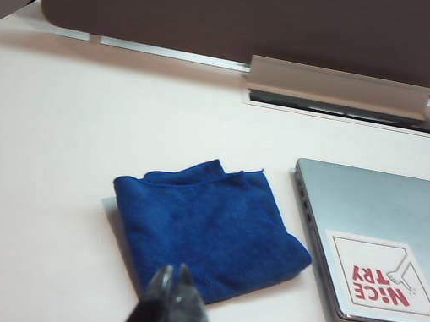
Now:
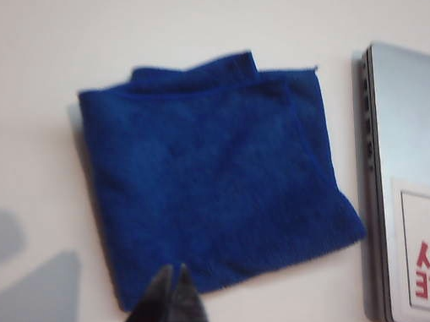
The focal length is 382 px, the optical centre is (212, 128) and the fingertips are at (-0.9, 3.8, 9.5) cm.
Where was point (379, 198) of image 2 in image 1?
[319, 242]
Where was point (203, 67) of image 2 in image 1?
[189, 169]
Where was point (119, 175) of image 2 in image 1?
[141, 223]
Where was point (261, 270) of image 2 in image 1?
[243, 282]
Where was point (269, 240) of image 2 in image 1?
[245, 264]
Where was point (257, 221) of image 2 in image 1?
[236, 255]
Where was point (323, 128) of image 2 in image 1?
[273, 204]
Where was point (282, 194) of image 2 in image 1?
[251, 241]
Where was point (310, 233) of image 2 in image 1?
[273, 258]
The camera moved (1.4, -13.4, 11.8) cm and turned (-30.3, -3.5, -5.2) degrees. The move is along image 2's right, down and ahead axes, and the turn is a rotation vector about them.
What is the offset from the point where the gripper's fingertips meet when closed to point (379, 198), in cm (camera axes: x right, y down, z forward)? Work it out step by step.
In image 1: (319, 242)
Lens distortion: small
Without the rotation = (319, 242) rotated by (30.3, 3.5, 5.2) degrees = (341, 46)
Parallax in y = 46 - 198 = -152 px
Pixels from centre = 46 - 128 = -82 px
Depth = (focal length * move down - pixels from centre * move ahead) / parallax = (382 * (-13.4) - (-82) * 11.8) / (-152) = (-5118.8 - (-967.6)) / (-152) = -4151.2 / (-152) = 27.3 cm
Right of the camera = (x - centre x) * depth / focal length = (379 - 212) * 27.3 / 382 = 11.9 cm
Down from the camera = (y - centre y) * depth / focal length = (198 - 128) * 27.3 / 382 = 5.0 cm
Offset = (right, down, depth) - fingertips = (11.9, 5.0, 27.3) - (-0.9, 3.8, 9.5) = (12.8, 1.2, 17.8) cm
Between the fingers? no
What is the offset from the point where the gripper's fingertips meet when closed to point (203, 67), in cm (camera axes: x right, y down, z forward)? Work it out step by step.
In image 1: (189, 169)
Lens distortion: small
Without the rotation = (189, 169) rotated by (30.3, 3.5, 5.2) degrees = (218, -45)
Parallax in y = -45 - 67 = -112 px
Pixels from centre = -45 - 128 = -173 px
Depth = (focal length * move down - pixels from centre * move ahead) / parallax = (382 * (-13.4) - (-173) * 11.8) / (-112) = (-5118.8 - (-2041.4)) / (-112) = -3077.4 / (-112) = 27.5 cm
Right of the camera = (x - centre x) * depth / focal length = (203 - 212) * 27.5 / 382 = -0.6 cm
Down from the camera = (y - centre y) * depth / focal length = (67 - 128) * 27.5 / 382 = -4.4 cm
Offset = (right, down, depth) - fingertips = (-0.6, -4.4, 27.5) - (-0.9, 3.8, 9.5) = (0.3, -8.2, 18.0) cm
Between the fingers? no
